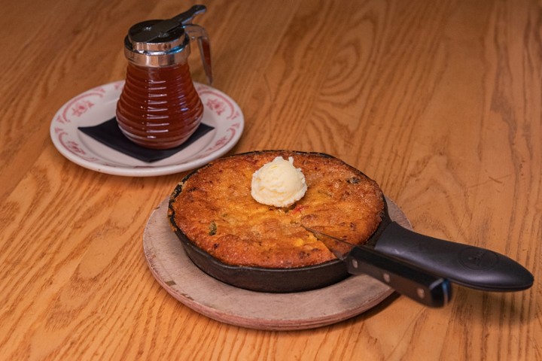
### What's the camera's distance to the glass syrup dispenser?
That's 991 mm.

### Please tell me the depth of the black napkin as seen from the camera.
About 1018 mm.

### Depth ordering question: the white plate in front of the golden brown crust relative to the camera?
no

### Is the distance from the camera to the cast iron skillet at pixel [382, 241] smaller than the distance from the camera to the spot at pixel [41, 80]?
yes

### Find the depth of the spot at pixel [255, 307].
The camera is 808 mm from the spot at pixel [255, 307].

